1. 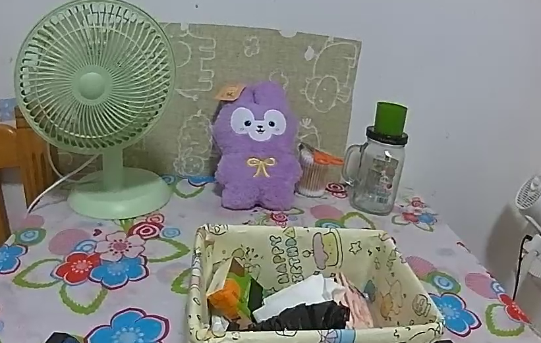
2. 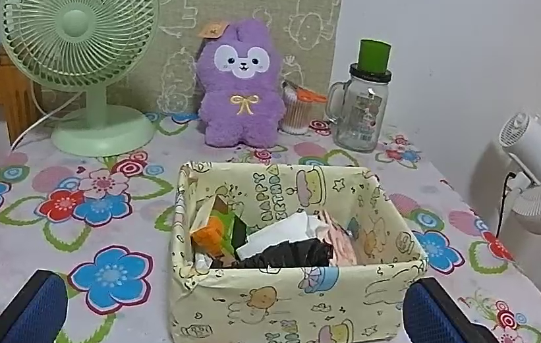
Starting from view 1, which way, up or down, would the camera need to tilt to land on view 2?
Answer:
down
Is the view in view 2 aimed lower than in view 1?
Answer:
yes
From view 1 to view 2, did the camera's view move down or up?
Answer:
down
